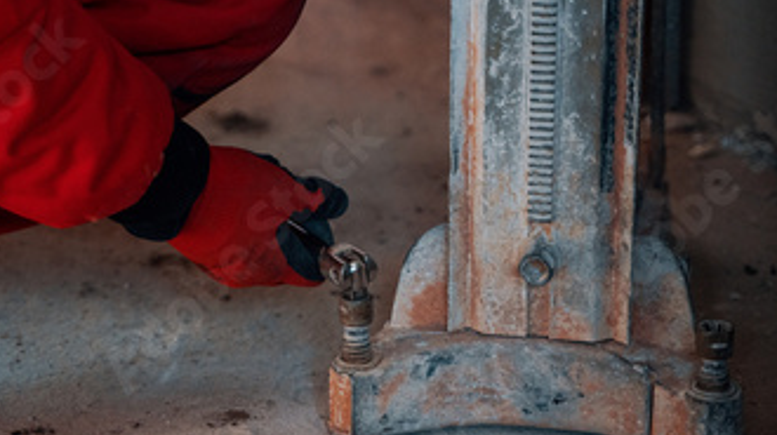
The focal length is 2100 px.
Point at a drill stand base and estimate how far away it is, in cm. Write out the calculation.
Position in the image: (540, 372)
Edge pixels: (337, 363), (738, 391)
Span in pixels = √((738 - 337)² + (391 - 363)²) = 402 px
Real span ≈ 25.8 cm
Depth = focal length × real span / span in pixels = 2100 × 25.8 / 402 = 134.8 cm
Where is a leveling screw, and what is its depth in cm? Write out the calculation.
Position in the image: (354, 302)
Edge pixels: (347, 245), (361, 365)
Span in pixels = √((361 - 347)² + (365 - 245)²) = 121 px
Real span ≈ 7.7 cm
Depth = focal length × real span / span in pixels = 2100 × 7.7 / 121 = 133.6 cm
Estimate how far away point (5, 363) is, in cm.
152.2
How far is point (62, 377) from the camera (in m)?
1.496
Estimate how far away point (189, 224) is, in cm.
129.5
